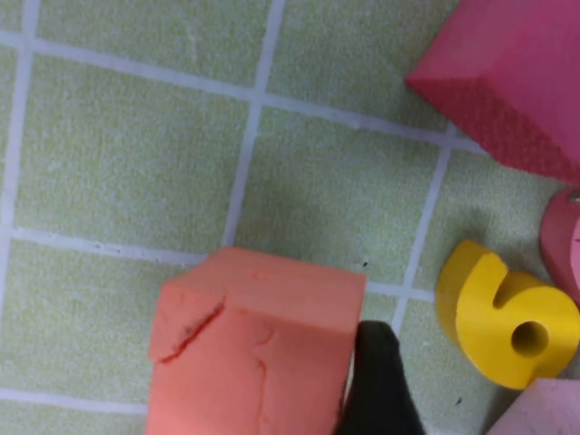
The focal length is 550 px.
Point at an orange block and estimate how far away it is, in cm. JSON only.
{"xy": [255, 344], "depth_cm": 9.6}
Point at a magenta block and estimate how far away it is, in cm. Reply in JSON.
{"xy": [507, 82], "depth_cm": 10.5}
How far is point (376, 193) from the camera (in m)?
0.14
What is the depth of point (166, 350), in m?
0.10
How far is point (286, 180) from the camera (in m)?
0.14
